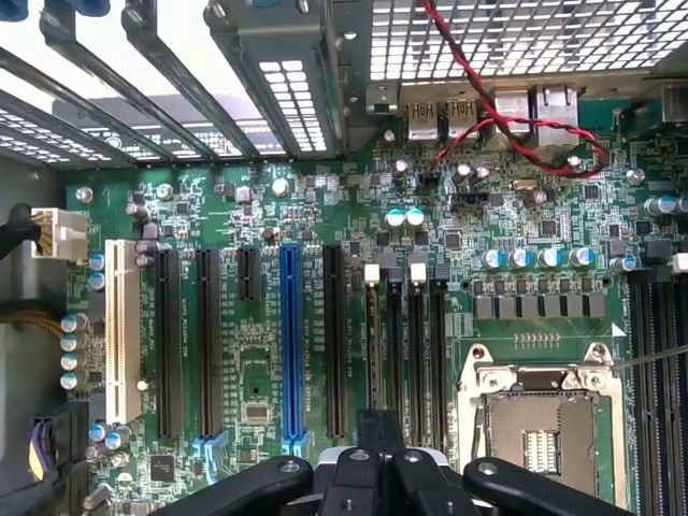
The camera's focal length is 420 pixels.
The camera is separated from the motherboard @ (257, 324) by 20.9 cm.
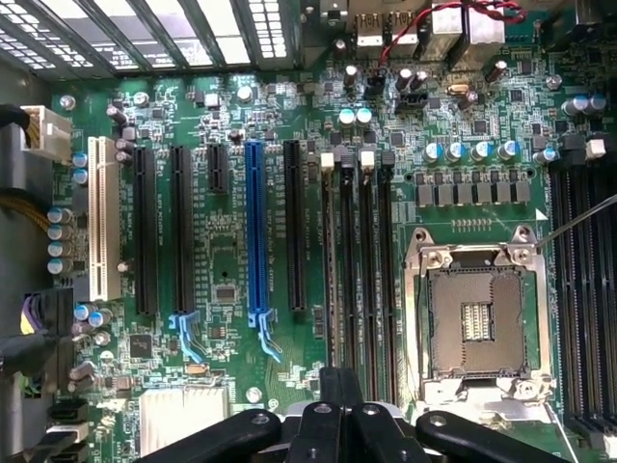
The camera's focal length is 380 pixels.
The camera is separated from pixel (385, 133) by 21.0 cm.
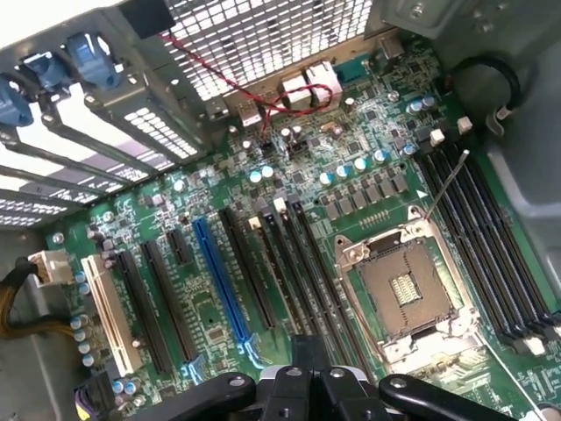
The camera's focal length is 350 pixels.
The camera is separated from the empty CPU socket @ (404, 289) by 24.0 cm.
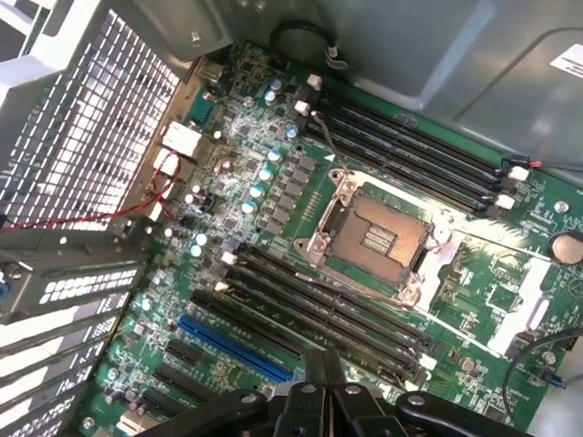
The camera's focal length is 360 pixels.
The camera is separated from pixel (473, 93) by 19.9 cm.
